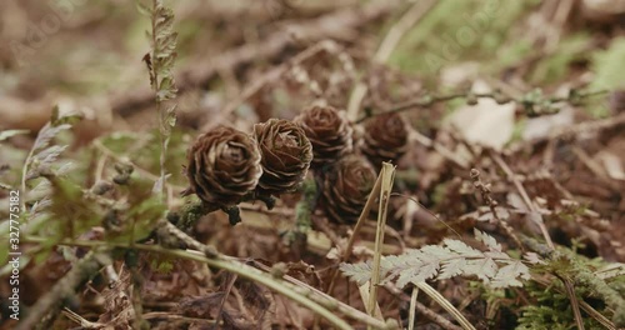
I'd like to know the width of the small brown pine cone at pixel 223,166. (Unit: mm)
23 millimetres

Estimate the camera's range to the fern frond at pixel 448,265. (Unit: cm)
24.8 centimetres

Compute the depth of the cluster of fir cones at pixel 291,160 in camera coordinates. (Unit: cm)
25.7 centimetres

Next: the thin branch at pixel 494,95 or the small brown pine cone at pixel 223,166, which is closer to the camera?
the small brown pine cone

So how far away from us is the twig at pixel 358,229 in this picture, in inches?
10.8 inches

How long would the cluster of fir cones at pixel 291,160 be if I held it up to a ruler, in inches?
2.6 inches

